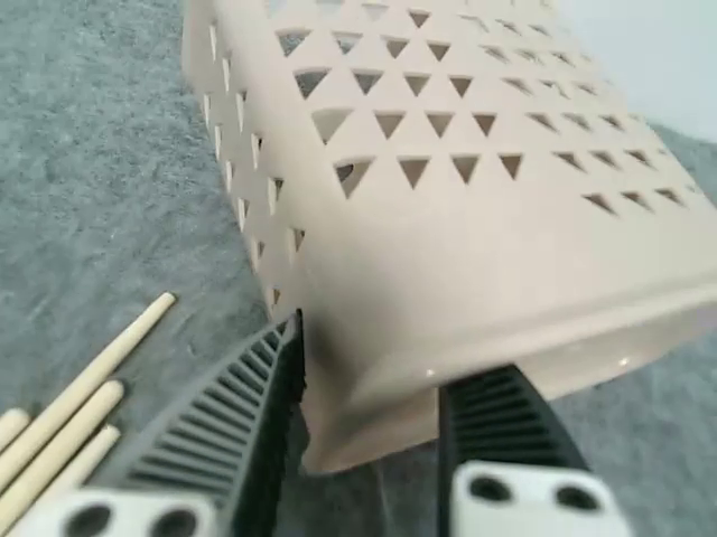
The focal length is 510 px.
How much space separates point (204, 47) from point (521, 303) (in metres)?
0.13

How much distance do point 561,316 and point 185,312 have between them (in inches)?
4.02

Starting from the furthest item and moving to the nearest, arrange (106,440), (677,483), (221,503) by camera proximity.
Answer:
(677,483), (106,440), (221,503)

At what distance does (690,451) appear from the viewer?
0.18 meters

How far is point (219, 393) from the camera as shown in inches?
3.86

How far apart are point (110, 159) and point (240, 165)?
0.05m

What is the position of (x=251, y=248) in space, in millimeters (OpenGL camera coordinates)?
(-30, 4, -157)

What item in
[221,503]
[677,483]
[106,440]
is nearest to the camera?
[221,503]

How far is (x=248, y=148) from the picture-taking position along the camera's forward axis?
141 mm

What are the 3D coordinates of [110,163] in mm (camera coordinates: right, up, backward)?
(-78, 32, -167)

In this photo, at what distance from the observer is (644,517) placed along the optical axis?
16.1 centimetres

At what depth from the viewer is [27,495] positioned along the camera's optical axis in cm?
11.0

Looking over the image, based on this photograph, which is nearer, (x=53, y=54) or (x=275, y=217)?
(x=275, y=217)

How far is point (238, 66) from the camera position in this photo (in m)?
0.14

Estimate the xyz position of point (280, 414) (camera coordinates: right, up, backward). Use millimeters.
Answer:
(-14, -32, -107)

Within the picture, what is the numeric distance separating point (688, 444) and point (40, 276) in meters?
0.22

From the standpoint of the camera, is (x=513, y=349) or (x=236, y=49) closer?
(x=513, y=349)

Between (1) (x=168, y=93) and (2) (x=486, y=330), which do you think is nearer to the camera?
(2) (x=486, y=330)

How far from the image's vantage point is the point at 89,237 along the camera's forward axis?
151mm

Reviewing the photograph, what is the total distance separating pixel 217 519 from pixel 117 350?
0.07 metres

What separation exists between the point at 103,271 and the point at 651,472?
0.19 meters

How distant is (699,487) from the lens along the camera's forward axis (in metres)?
0.17

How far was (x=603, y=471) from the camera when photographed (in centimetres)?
16.5
